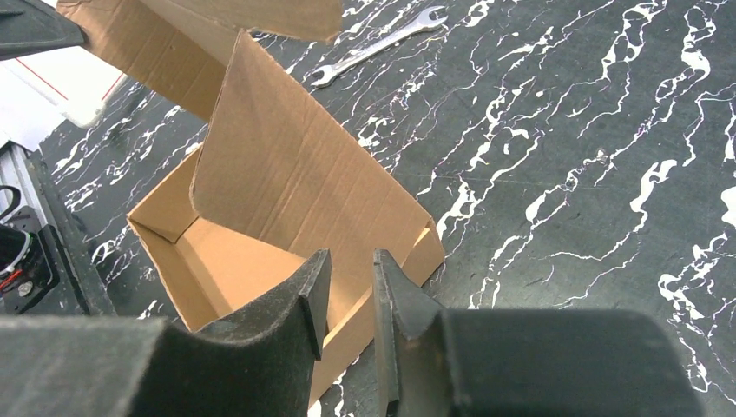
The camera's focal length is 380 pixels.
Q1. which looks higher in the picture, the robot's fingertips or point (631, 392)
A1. the robot's fingertips

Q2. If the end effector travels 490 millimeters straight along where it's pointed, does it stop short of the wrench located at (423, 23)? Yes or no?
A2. no

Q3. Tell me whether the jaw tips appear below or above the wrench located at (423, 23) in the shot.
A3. below

